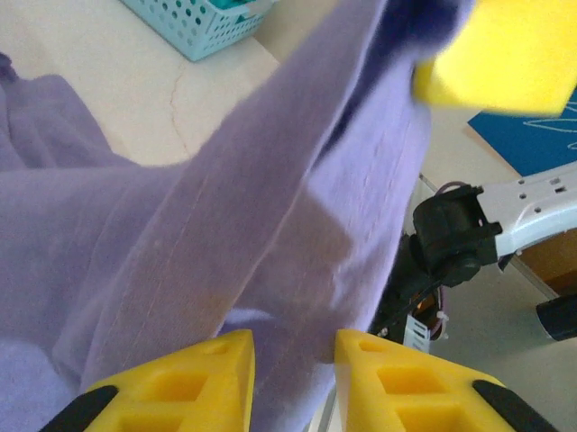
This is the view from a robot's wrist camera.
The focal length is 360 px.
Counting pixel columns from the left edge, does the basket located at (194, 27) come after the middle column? No
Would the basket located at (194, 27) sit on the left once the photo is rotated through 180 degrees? No
